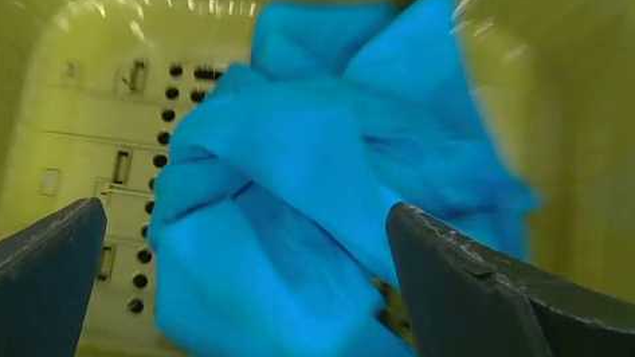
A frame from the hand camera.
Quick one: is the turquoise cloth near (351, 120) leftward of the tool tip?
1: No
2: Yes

1: No

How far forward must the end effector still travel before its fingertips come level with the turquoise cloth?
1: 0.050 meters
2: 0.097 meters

2: 0.097 meters

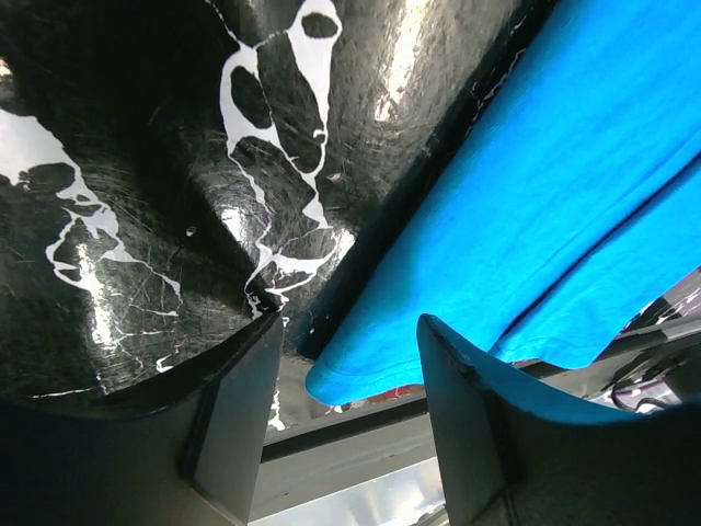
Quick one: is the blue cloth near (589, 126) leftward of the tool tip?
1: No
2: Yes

1: No

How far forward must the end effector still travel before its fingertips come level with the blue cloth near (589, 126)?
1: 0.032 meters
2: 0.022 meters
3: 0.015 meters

1: 0.032 meters

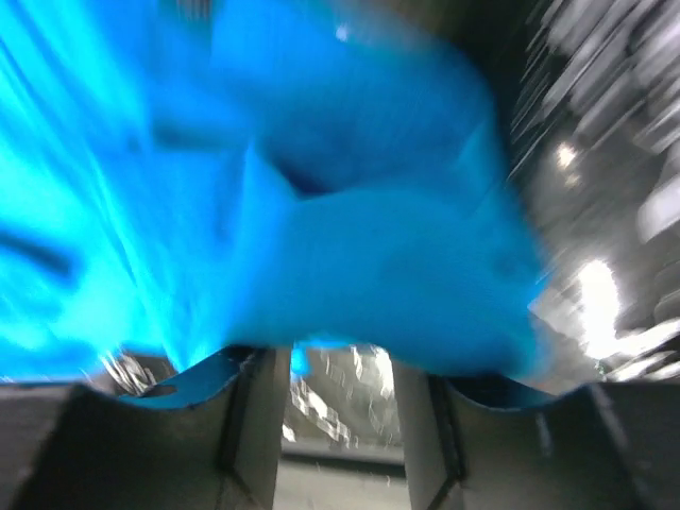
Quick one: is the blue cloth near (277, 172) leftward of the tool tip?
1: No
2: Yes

2: Yes

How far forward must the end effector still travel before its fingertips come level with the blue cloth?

0.019 meters.

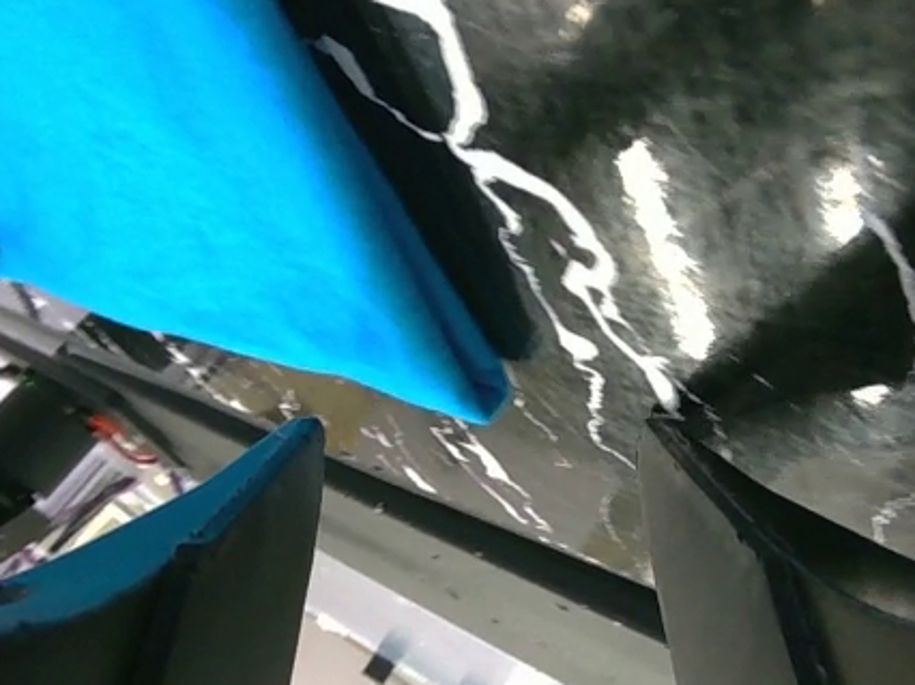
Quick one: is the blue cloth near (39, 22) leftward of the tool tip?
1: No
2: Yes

2: Yes

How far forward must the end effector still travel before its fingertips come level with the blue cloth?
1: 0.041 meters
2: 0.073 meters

1: 0.041 meters

